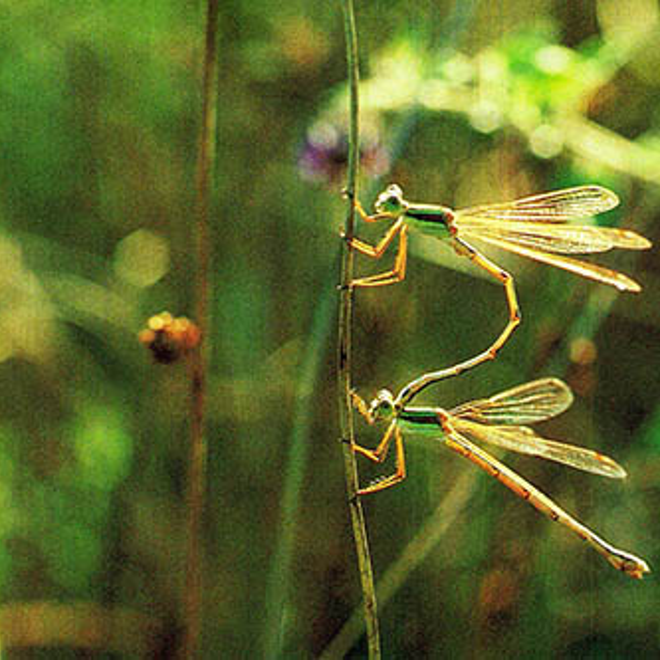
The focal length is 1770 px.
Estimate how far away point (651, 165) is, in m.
0.25
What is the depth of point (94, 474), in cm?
32.8
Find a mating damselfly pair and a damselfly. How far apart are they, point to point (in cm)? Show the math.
Mating damselfly pair: at (516, 403), depth ≈ 19.9 cm
Damselfly: at (502, 232), depth ≈ 20.0 cm
Difference in the image plane ≈ 1.9 cm
Depth difference = 20.0 - 19.9 = 0.1 cm
Total distance = sqrt(difference in the image plane^2 + depth difference^2) = sqrt(1.9^2 + 0.1^2) = 1.9 cm
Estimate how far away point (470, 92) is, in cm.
25.4
